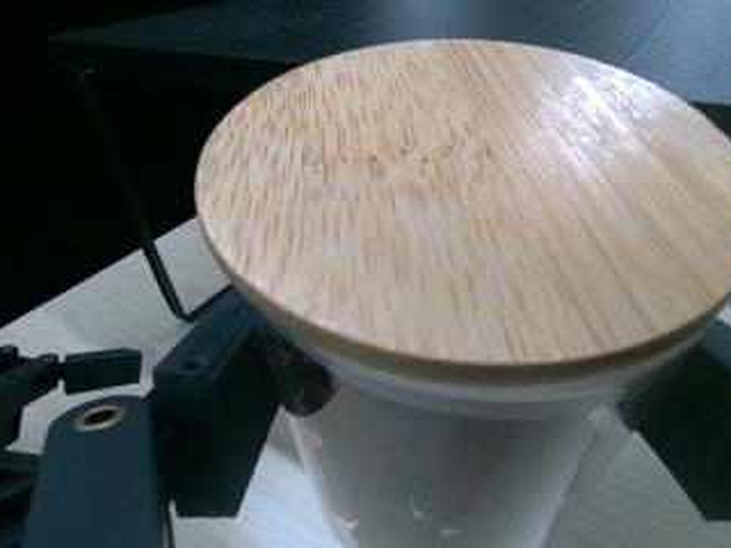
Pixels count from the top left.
### Pick the nearer of pixel x=503, y=60 and pixel x=695, y=211.
Pixel x=695, y=211

### Give an estimate of the distance between pixel x=515, y=238 and the jar at x=435, y=469. A rough figure will do. Say it as you would aloud.
Thirty-three millimetres

### Estimate depth: the jar at x=435, y=469. A rough figure will do. Say it as you would aloud.
Sixty-six millimetres

